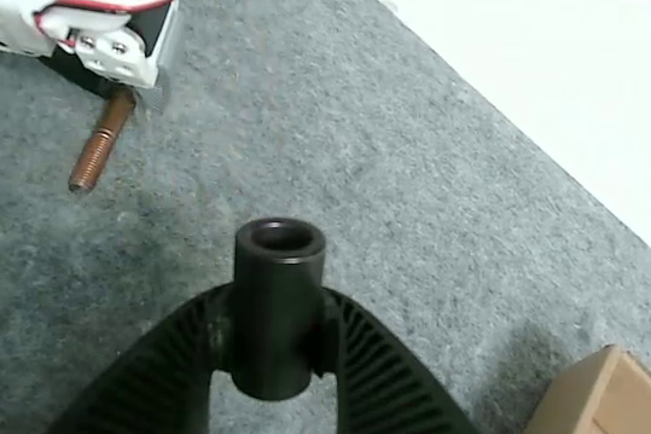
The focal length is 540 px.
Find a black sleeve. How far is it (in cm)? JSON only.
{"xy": [277, 304], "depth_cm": 11.4}
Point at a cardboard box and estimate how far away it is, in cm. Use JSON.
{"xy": [605, 421], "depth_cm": 26.9}
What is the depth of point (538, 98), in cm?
42.3
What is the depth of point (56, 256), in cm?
19.6
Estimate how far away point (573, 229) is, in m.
0.385
